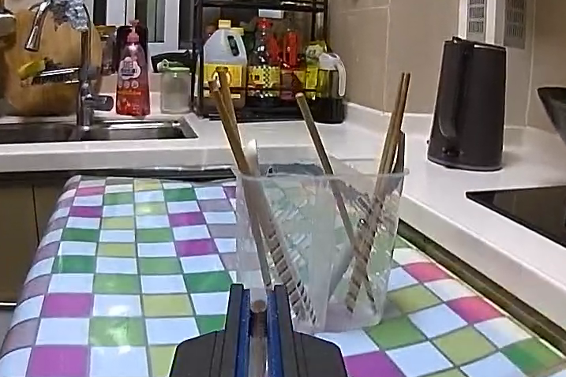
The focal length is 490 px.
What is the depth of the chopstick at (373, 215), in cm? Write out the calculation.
Physical size: about 22.7 cm
Edge pixels: (350, 309), (409, 73)
Size in pixels = sqrt((409 - 350)^2 + (309 - 73)^2) = 243 px
Distance = focal length * physical size / size in pixels = 490 * 22.7 / 243 = 45.8 cm
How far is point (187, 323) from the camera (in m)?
0.440
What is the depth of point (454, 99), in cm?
84.3
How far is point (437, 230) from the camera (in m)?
0.607
